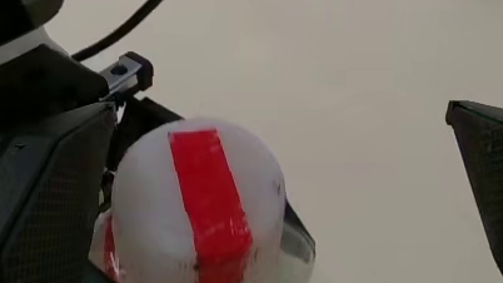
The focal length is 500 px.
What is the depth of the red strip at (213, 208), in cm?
10.2
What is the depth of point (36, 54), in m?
0.166
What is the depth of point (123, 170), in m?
0.120
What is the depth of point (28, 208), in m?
0.064
